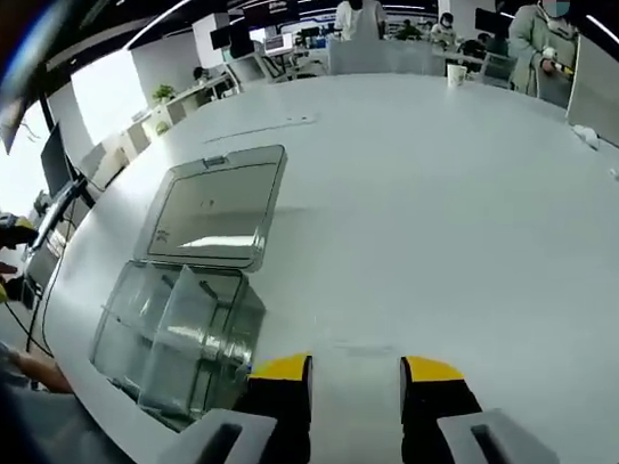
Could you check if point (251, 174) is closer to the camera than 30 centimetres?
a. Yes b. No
a
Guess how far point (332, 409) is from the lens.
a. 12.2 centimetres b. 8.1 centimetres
a
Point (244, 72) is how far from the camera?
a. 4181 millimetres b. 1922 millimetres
b
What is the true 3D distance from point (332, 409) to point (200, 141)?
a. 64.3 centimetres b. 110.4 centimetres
a
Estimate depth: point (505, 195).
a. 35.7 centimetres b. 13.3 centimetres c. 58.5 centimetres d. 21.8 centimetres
d
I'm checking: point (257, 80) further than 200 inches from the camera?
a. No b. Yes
a
